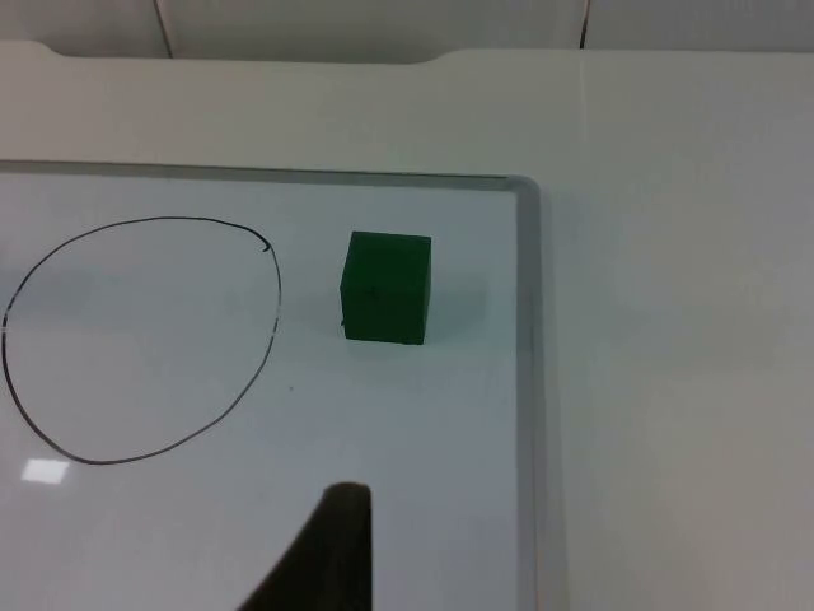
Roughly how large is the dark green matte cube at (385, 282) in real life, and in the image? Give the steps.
Real span ~ 6.5 cm
Edge pixels: (381, 340), (389, 235)
Span in the image = sqrt((389 - 381)**2 + (340 - 235)**2) = 105 px
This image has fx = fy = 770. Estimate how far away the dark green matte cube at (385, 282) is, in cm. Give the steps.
Distance = focal length * real span / span in the image = 770 * 6.5 / 105 = 47.7 cm
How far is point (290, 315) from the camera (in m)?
0.51
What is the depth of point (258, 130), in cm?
65.0
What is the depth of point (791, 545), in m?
0.40
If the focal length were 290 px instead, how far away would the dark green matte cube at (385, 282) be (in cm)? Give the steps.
Distance = focal length * real span / span in the image = 290 * 6.5 / 105 = 18.0 cm
